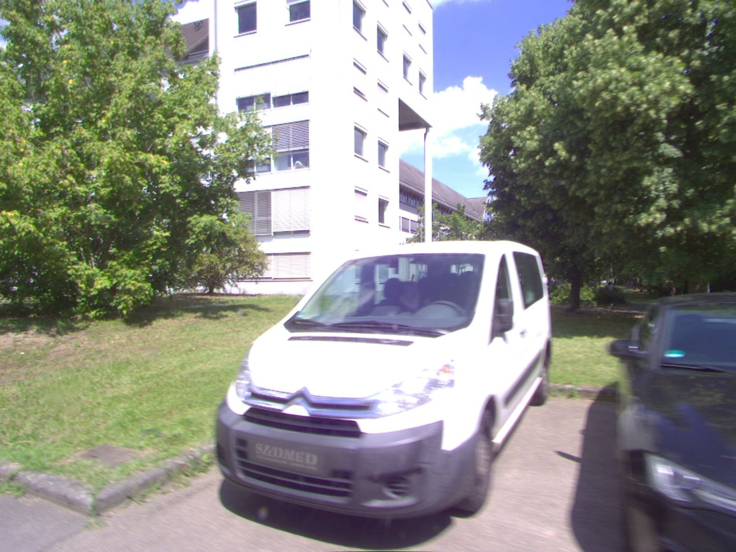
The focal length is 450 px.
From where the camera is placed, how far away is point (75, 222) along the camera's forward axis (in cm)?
934

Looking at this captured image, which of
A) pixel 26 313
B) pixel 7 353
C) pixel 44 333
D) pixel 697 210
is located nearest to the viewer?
pixel 7 353

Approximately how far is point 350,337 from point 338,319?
0.58 meters

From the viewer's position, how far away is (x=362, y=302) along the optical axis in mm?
4969

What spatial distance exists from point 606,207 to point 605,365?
460cm

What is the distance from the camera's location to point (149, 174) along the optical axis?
1013 centimetres

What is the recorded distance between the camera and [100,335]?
27.5 ft

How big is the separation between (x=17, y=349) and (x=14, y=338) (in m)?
0.65

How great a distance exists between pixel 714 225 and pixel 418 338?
898 cm

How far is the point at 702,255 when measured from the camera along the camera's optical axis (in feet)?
32.7

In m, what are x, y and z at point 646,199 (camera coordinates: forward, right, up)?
(10.20, 6.39, 1.68)

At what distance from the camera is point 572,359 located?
7.97m

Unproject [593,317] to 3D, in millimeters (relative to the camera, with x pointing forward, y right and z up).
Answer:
(17805, 9040, -1580)

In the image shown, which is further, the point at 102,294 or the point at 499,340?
the point at 102,294

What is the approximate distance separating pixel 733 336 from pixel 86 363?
827 cm

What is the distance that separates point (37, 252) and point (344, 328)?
8.53 metres

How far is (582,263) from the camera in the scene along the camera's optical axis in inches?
622

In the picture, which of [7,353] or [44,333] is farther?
[44,333]

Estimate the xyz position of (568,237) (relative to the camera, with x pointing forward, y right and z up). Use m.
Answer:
(16.28, 7.34, 1.36)

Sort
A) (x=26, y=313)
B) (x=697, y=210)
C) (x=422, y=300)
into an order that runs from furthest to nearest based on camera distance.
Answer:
(x=26, y=313)
(x=697, y=210)
(x=422, y=300)

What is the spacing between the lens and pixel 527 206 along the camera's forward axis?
675 inches

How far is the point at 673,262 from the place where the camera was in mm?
9781

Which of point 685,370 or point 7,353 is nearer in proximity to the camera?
point 685,370
